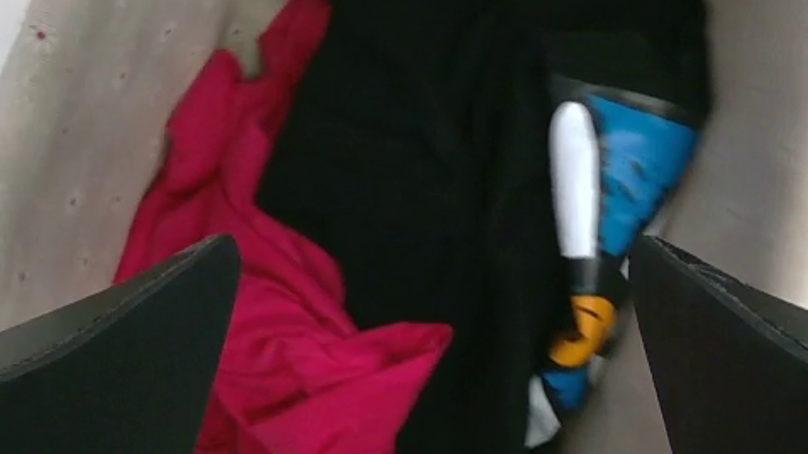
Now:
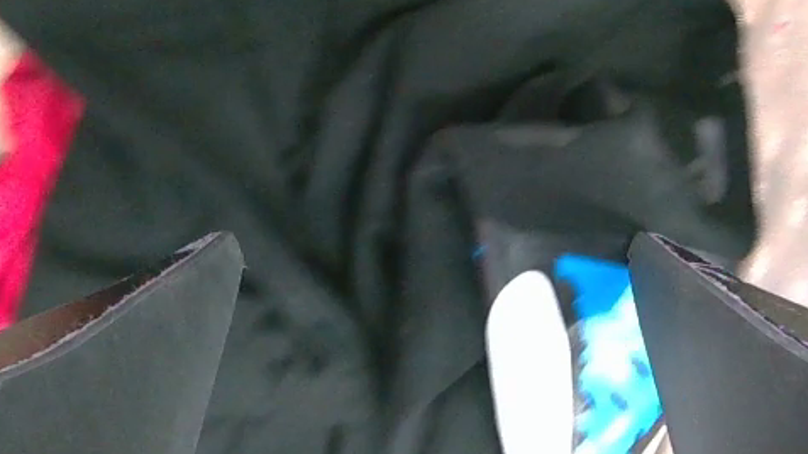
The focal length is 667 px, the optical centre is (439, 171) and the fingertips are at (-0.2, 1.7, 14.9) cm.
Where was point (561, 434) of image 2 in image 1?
[592, 208]
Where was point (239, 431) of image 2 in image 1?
[393, 229]
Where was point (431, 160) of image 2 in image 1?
[524, 50]
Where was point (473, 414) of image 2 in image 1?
[539, 203]
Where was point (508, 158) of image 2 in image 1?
[568, 43]
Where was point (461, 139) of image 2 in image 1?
[542, 33]
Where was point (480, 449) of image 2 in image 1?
[543, 225]
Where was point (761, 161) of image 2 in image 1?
[716, 75]
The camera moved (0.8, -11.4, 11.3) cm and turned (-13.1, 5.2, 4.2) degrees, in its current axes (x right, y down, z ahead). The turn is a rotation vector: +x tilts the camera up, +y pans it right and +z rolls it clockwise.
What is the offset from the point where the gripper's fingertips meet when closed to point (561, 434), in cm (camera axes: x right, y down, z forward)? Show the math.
Same point in image 1: (592, 208)
Lens distortion: small
Without the rotation = (592, 208) rotated by (13.1, -5.2, -4.2) degrees = (528, 46)
Parallax in y = 46 - 434 = -388 px
Pixels from centre = 46 - 171 = -125 px
Depth = (focal length × move down - pixels from centre × move ahead) / parallax = (667 × (-11.4) - (-125) × 11.3) / (-388) = (-7603.8 - (-1412.5)) / (-388) = -6191.3 / (-388) = 16.0 cm
Right of the camera = (x - centre x) × depth / focal length = (561 - 439) × 16.0 / 667 = 2.9 cm
Down from the camera = (y - centre y) × depth / focal length = (434 - 171) × 16.0 / 667 = 6.3 cm
From the fingertips = (right, down, depth) - fingertips = (2.9, 6.3, 16.0) - (-0.2, 1.7, 14.9) = (3.1, 4.6, 1.1) cm
Between the fingers? no
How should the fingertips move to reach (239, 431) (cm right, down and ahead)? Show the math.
Same point in image 1: (393, 229)
Lens distortion: small
Without the rotation = (393, 229) rotated by (13.1, -5.2, -4.2) degrees = (330, 81)
Parallax in y = 81 - 431 = -350 px
Pixels from centre = 81 - 171 = -90 px
Depth = (focal length × move down - pixels from centre × move ahead) / parallax = (667 × (-11.4) - (-90) × 11.3) / (-350) = (-7603.8 - (-1017)) / (-350) = -6586.8 / (-350) = 18.8 cm
Right of the camera = (x - centre x) × depth / focal length = (239 - 439) × 18.8 / 667 = -5.6 cm
Down from the camera = (y - centre y) × depth / focal length = (431 - 171) × 18.8 / 667 = 7.3 cm
From the fingertips = (right, down, depth) - fingertips = (-5.6, 7.3, 18.8) - (-0.2, 1.7, 14.9) = (-5.4, 5.6, 3.9) cm
Between the fingers? no
